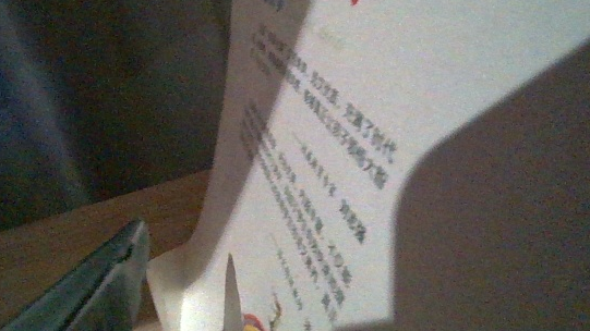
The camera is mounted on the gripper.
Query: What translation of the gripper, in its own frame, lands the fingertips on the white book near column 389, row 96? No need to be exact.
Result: Right: 13 mm / up: 41 mm / back: 12 mm.
